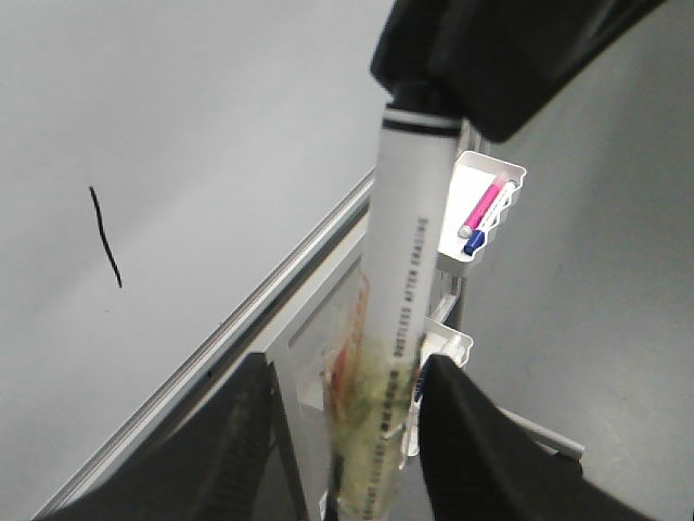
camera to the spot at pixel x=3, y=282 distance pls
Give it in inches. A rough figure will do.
8 inches
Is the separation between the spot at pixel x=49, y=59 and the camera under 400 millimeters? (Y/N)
Y
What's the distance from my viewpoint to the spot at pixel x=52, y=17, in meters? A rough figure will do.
0.19 meters
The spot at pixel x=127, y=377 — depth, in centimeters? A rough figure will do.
28 centimeters
